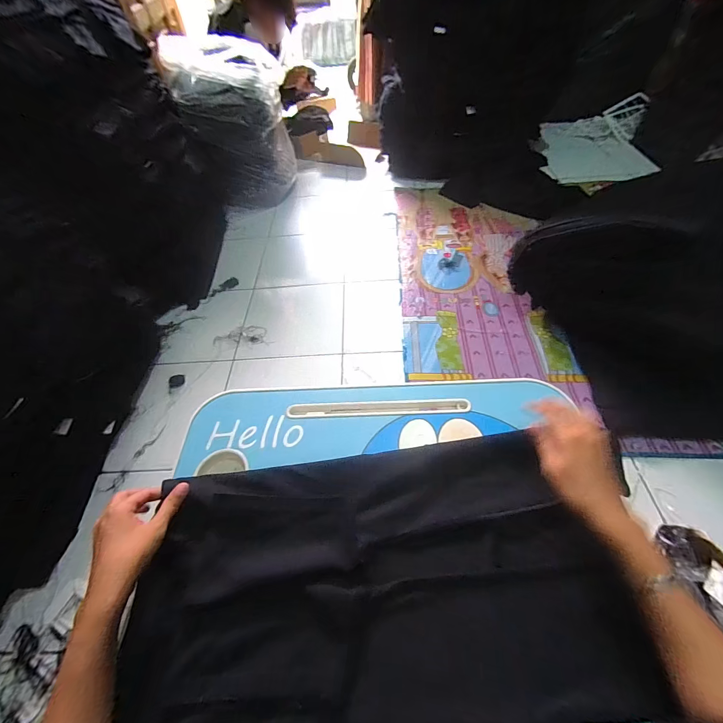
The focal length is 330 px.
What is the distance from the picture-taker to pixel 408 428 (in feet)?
1.624

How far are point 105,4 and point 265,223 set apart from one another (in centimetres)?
67.4

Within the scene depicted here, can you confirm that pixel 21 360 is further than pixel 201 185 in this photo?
No

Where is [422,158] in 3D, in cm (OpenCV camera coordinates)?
(26.2, -87.8, 143.3)

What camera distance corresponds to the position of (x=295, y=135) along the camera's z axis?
5.410 feet

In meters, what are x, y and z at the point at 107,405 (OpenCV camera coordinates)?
(-0.567, 0.098, 0.741)

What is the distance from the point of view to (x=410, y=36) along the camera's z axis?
1.159m

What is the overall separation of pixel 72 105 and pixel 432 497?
3.438 ft

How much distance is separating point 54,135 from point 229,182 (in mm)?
721

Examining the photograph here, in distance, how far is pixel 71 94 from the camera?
2.307 feet

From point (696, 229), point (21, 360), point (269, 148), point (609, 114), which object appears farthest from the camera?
point (609, 114)

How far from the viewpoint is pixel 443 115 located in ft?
4.215

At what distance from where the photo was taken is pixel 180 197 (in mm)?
1009

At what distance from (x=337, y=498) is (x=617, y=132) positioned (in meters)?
2.183

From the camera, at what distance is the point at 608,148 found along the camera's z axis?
1525mm

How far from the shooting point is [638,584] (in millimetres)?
304

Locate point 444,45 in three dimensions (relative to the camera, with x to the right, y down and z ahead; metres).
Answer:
(0.283, -1.078, 1.135)

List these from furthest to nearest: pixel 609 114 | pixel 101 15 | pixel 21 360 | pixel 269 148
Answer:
pixel 609 114 → pixel 269 148 → pixel 101 15 → pixel 21 360

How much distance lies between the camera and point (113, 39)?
0.852 m

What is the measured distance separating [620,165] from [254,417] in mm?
1808

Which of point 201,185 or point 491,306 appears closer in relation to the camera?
point 491,306

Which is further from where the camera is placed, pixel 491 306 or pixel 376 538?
pixel 491 306

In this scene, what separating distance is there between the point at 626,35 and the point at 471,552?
2271mm
